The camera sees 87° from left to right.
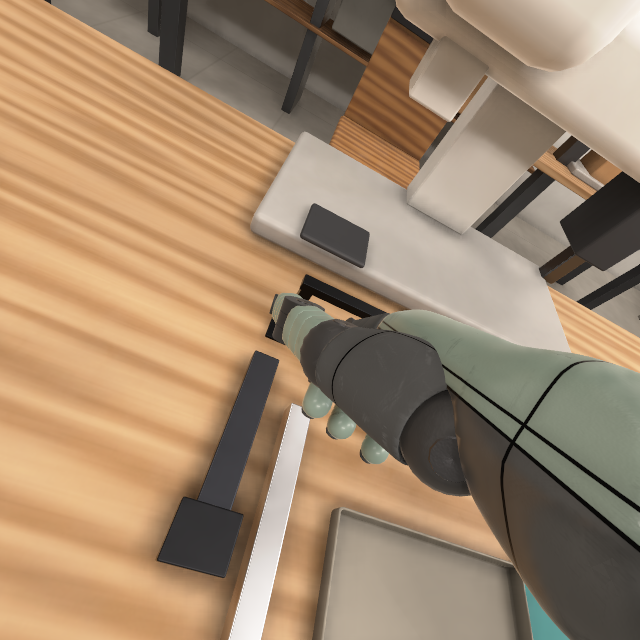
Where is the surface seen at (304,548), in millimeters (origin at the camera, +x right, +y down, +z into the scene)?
(-16, 238, 351)

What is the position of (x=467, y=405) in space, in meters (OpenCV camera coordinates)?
(0.035, 0.020, 0.079)

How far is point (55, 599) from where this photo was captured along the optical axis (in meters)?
0.261

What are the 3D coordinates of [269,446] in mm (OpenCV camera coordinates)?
(-59, 148, 392)

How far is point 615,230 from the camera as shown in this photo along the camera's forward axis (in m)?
0.606

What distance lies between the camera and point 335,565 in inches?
13.88

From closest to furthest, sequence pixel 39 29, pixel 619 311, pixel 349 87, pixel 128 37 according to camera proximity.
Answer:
pixel 39 29 → pixel 128 37 → pixel 349 87 → pixel 619 311

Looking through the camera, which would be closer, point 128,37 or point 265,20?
point 128,37

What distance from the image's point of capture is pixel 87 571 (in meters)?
0.276

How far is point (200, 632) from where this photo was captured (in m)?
0.285

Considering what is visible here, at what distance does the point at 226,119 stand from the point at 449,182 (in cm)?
50.1

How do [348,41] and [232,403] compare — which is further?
[348,41]

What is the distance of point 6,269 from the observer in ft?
1.235

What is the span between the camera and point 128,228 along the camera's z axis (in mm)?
474

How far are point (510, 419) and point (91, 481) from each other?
0.368m

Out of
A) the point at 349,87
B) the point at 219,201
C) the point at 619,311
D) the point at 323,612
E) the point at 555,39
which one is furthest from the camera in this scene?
the point at 619,311

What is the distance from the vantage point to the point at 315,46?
7.485 feet

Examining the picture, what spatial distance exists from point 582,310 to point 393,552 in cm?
95.0

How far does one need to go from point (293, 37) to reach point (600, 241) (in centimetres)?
302.7

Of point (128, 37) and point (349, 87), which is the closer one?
point (128, 37)

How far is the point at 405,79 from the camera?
1473 millimetres

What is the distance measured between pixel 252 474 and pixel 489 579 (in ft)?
1.064

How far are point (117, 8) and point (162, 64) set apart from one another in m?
0.754
